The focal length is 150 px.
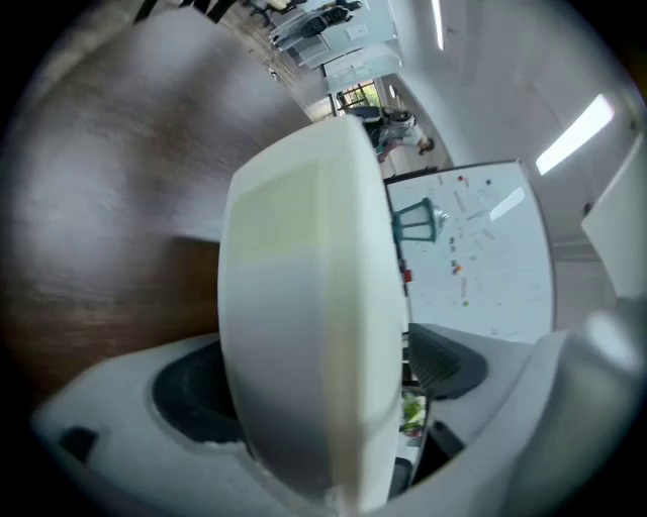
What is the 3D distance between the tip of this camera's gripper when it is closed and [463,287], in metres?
0.854

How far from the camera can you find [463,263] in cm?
62.1

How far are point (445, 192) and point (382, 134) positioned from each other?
1461mm

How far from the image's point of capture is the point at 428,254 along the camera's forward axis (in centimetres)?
71.5

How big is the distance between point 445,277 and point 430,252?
148 mm

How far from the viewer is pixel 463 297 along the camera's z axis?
0.607 meters

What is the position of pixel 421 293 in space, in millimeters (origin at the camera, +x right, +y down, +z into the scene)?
(497, 195, 717)

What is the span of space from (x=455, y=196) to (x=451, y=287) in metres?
0.486

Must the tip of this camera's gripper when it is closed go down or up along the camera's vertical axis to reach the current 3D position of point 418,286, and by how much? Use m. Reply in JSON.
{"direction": "down", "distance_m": 0.105}

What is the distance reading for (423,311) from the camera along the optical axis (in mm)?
702

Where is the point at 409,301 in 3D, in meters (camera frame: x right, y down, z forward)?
(0.446, 0.242, 0.740)

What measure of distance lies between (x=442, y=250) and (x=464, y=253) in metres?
0.120

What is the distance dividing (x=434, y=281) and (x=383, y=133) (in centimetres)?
186.5

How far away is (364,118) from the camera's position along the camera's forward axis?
1.445 m

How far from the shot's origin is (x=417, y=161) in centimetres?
313.8

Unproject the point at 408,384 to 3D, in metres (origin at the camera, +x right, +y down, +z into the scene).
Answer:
(0.493, 0.767, 0.688)

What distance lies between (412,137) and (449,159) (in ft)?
4.799

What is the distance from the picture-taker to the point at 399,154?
3343 mm

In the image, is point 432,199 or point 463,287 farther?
point 432,199

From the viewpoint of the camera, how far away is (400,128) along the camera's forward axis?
1.417m

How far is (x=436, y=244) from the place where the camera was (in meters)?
0.697

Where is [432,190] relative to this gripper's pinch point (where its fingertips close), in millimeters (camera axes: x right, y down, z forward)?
(578, -420, 601)
